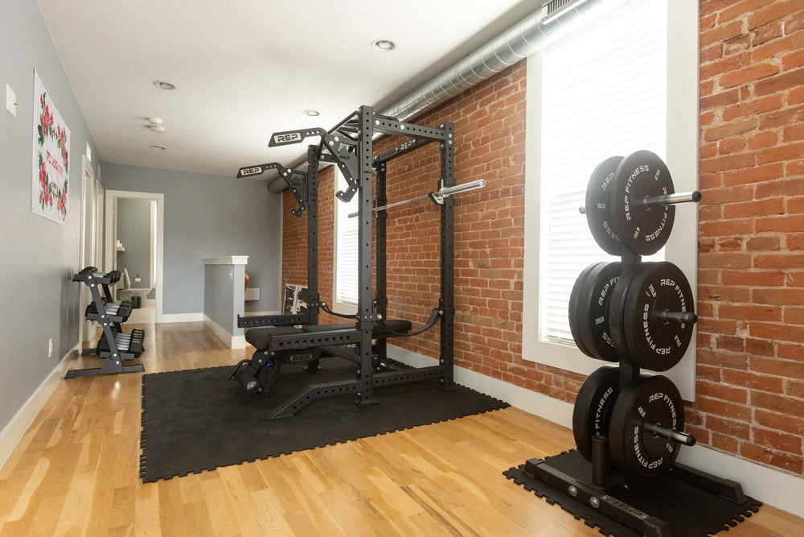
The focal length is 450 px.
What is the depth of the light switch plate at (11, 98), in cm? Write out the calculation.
Edges: (7, 83), (14, 116)
Physical size ~ 17.6 cm
Apparent size = sqrt((14 - 7)**2 + (116 - 83)**2) = 34 px
Distance from the camera = focal length * physical size / apparent size = 450 * 17.6 / 34 = 232.9 cm
